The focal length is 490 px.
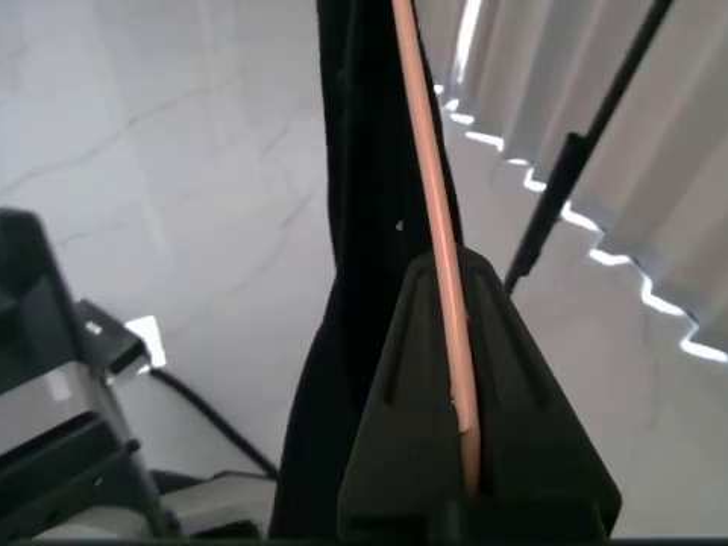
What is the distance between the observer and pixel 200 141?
1.696 m

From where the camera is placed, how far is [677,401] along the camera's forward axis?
3.941ft

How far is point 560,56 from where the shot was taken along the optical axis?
1412 millimetres

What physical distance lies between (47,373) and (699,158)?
4.398 ft

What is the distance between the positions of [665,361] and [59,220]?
1.738m

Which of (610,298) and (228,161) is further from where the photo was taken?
(228,161)

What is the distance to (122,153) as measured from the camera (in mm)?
1643

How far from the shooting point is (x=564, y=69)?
4.662 feet

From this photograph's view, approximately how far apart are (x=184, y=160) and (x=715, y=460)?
172.9cm

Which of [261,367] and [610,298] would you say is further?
[610,298]

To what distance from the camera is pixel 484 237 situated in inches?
60.41

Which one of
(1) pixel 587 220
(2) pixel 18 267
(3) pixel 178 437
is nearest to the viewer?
(2) pixel 18 267

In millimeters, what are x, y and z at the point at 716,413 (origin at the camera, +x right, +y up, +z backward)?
(910, -363, -1175)

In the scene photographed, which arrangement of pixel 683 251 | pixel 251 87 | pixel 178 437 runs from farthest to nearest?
pixel 251 87, pixel 683 251, pixel 178 437

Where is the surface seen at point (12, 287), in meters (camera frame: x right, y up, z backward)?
(-0.307, -0.013, -0.452)

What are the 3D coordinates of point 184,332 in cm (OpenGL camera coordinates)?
(-43.4, -14.7, -123.3)

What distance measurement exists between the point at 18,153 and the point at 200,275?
2.671 feet

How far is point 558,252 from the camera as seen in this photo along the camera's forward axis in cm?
150.7

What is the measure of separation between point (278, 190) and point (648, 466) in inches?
50.13

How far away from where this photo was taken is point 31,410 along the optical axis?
1.270ft

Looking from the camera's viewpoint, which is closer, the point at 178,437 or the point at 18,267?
the point at 18,267

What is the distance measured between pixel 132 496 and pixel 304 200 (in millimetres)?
1222

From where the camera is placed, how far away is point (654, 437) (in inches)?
45.06
